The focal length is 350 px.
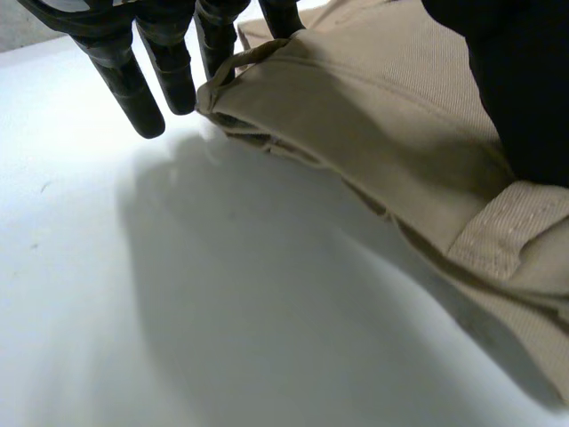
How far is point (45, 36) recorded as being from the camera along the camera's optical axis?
541 mm

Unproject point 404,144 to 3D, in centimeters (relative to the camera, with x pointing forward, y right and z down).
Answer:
(24.4, 8.3, -5.0)

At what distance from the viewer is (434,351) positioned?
229mm

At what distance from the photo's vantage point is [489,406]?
8.22 inches

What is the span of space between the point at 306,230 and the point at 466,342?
0.139m

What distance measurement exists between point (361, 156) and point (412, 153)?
0.035 m

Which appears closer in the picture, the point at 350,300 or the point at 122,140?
the point at 350,300

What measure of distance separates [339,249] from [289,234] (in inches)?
1.69

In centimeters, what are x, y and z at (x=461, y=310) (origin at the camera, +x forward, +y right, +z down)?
(24.1, 12.3, 6.6)

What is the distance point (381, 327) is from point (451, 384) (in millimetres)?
53

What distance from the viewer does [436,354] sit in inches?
8.96

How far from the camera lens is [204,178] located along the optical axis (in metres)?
0.336

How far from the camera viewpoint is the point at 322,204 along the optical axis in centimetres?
30.3

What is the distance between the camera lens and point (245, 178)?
1.083ft

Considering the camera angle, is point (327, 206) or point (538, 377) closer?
point (538, 377)

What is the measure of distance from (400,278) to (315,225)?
3.13 inches

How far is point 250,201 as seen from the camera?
0.314 m

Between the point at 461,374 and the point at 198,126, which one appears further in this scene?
the point at 198,126

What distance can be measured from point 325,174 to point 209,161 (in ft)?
0.383

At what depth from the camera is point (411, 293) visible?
0.825 feet

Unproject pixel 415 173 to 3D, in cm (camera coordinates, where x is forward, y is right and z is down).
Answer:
(23.3, 8.7, -2.9)
